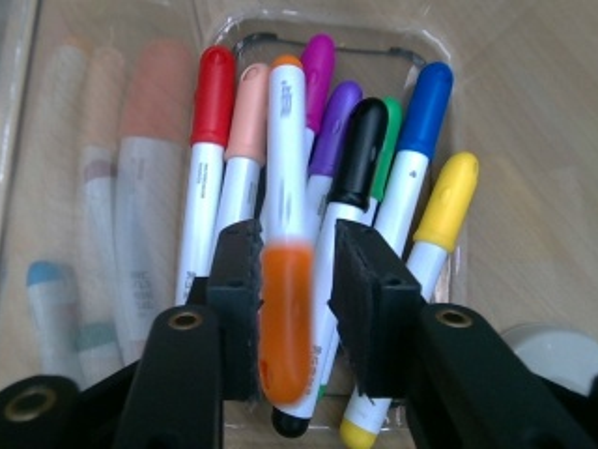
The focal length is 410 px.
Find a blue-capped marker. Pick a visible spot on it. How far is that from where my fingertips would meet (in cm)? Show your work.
Where the fingertips would meet: at (295, 248), depth ~ 11.2 cm
Blue-capped marker: at (421, 126), depth ~ 17.7 cm
Forward = object depth - fingertip depth = 17.7 - 11.2 = 6.5 cm
Right of the fingertips ~ 6.0 cm
Down from the fingertips ~ -4.9 cm
Total distance = sqrt(forward**2 + right**2 + down**2) = sqrt(6.5**2 + 6.0**2 + (-4.9)**2) = 10.1 cm
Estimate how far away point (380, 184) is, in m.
0.172
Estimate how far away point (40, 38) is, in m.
0.191
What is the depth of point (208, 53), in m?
0.179
